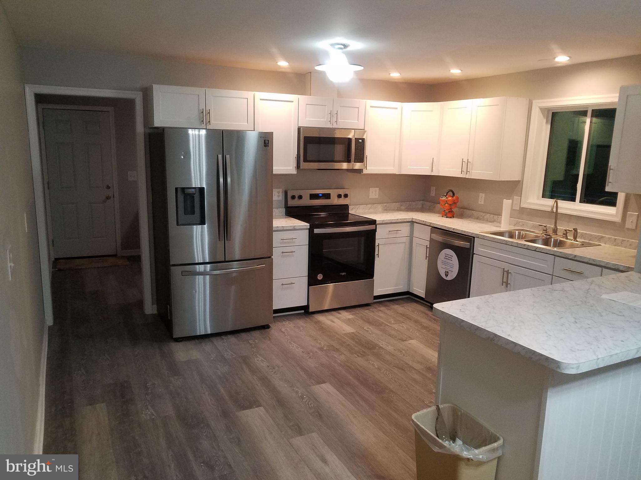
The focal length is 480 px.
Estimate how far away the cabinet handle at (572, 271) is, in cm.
350.1
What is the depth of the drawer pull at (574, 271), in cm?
350.1
